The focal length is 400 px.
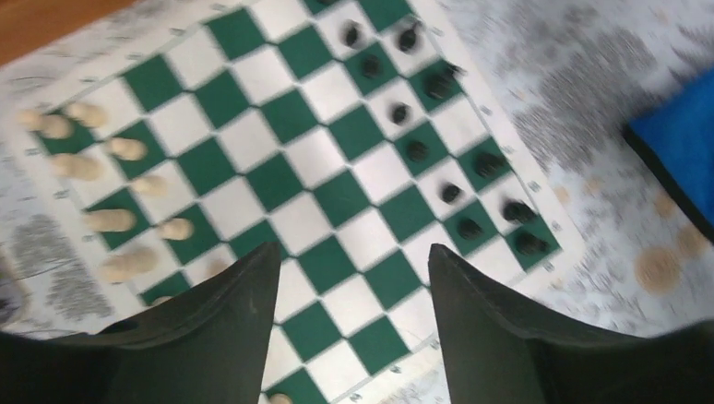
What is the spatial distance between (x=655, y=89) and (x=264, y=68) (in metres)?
0.327

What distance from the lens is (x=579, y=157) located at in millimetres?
325

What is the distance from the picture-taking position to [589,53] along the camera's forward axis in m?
0.327

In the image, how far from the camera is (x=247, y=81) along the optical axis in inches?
11.92

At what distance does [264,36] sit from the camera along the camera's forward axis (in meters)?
0.305

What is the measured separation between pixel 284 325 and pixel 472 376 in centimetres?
23.2

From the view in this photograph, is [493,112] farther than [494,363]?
Yes

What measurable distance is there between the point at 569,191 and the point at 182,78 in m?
0.320

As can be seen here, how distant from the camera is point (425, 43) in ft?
1.033

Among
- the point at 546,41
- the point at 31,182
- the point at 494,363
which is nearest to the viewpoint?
the point at 494,363

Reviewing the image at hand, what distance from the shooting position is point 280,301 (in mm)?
301

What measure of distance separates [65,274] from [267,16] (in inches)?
9.65

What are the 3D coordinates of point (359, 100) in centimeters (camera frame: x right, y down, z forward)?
(0.2, -7.9, 30.9)

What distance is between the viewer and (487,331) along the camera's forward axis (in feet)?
0.262

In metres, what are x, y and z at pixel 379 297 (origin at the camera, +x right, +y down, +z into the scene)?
(0.017, 0.074, 0.307)

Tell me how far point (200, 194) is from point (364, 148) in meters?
0.129

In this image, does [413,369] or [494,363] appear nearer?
[494,363]

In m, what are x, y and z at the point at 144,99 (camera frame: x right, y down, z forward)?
(-0.159, -0.077, 0.297)

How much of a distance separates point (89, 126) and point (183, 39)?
0.311 ft

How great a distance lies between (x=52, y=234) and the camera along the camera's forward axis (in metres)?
0.291

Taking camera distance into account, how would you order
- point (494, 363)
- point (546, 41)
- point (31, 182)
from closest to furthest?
point (494, 363), point (31, 182), point (546, 41)

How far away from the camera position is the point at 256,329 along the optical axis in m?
0.112

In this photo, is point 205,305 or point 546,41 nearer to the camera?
point 205,305
